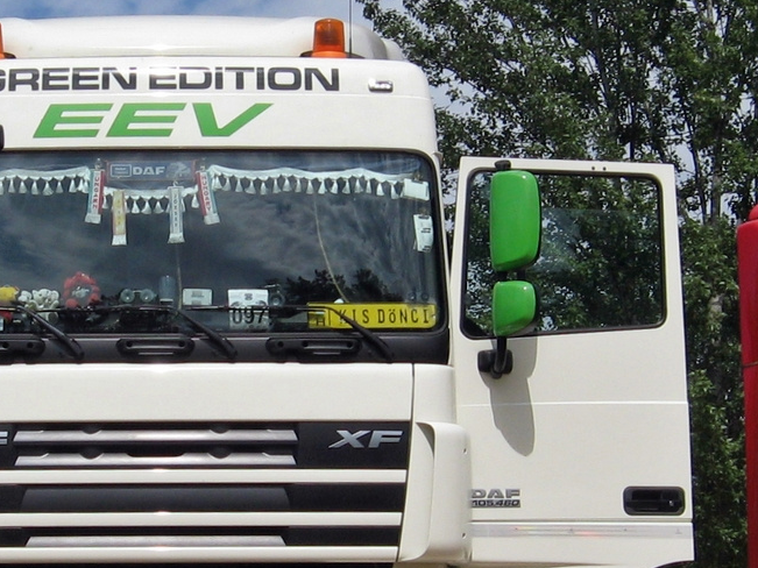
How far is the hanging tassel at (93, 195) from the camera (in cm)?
903.1
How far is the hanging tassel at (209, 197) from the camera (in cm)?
901.6
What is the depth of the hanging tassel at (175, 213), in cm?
897.7
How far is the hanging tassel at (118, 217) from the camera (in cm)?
896.1
